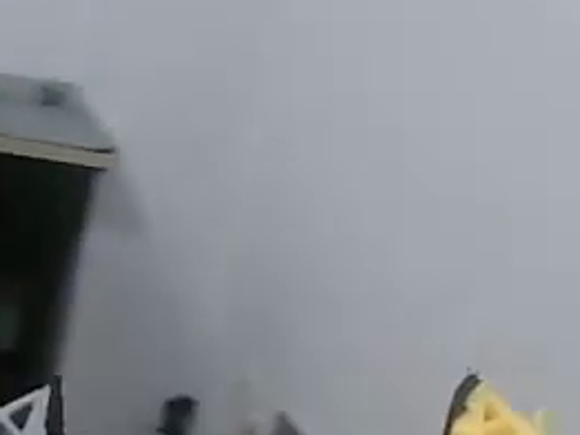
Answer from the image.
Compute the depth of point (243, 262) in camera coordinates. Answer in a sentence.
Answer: By my estimate, point (243, 262) is 2.09 m from the camera.
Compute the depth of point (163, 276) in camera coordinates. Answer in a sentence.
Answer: By my estimate, point (163, 276) is 2.13 m from the camera.
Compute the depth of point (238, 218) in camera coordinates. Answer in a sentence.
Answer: By my estimate, point (238, 218) is 2.08 m from the camera.
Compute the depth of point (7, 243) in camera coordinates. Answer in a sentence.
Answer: By my estimate, point (7, 243) is 2.00 m from the camera.
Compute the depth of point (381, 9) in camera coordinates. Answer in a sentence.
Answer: By my estimate, point (381, 9) is 1.72 m from the camera.
